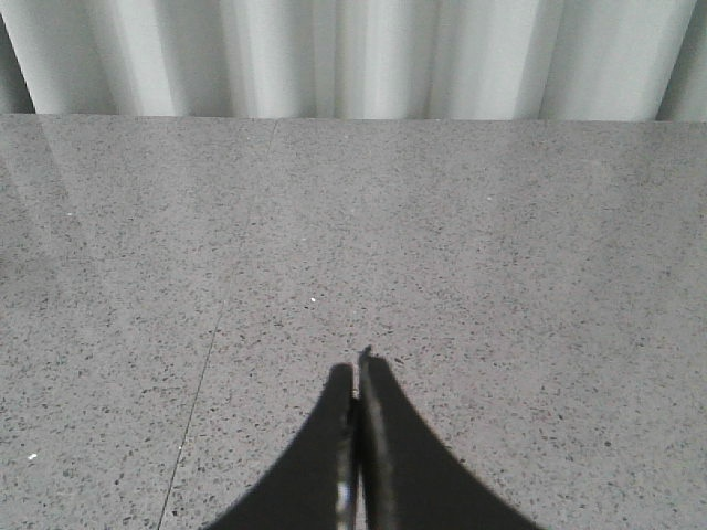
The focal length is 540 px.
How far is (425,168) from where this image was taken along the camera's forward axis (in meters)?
0.55

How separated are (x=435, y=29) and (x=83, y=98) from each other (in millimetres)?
411

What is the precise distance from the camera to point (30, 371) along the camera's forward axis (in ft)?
1.12

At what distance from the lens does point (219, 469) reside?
0.29 metres

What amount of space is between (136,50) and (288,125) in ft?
0.59

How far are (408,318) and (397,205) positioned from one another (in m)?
0.14

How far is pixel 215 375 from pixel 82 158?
32.9 cm

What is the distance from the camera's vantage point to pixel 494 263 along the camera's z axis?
430 millimetres

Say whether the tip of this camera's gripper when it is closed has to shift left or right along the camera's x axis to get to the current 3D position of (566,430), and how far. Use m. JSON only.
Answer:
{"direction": "right", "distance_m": 0.121}

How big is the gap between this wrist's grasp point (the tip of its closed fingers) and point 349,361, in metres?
0.24

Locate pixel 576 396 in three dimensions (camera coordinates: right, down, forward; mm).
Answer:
(137, 88, 332)

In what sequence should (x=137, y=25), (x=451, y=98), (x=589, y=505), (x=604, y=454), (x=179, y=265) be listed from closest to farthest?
1. (x=589, y=505)
2. (x=604, y=454)
3. (x=179, y=265)
4. (x=137, y=25)
5. (x=451, y=98)

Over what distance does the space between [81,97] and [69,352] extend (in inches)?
15.53

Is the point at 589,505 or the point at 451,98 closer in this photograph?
the point at 589,505

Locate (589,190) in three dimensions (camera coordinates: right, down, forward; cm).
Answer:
(22.5, -5.8, 51.5)

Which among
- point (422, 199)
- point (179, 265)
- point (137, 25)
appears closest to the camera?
point (179, 265)

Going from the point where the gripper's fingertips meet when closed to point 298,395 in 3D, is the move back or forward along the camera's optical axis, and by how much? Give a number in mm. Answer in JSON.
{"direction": "forward", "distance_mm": 213}

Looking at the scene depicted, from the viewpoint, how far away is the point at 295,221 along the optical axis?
471 millimetres

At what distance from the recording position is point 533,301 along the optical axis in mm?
395

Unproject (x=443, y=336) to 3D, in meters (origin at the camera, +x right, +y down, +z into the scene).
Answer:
(0.063, 0.057, 0.368)

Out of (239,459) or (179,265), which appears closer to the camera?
(239,459)

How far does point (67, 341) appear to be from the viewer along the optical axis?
0.36m

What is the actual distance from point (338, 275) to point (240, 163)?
0.645 ft

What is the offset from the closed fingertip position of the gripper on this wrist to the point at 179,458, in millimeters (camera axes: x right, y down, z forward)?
(-95, 80, 180)

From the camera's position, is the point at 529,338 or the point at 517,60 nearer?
the point at 529,338

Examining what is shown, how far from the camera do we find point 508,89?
62.5 centimetres

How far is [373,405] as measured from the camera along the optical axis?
0.302 ft
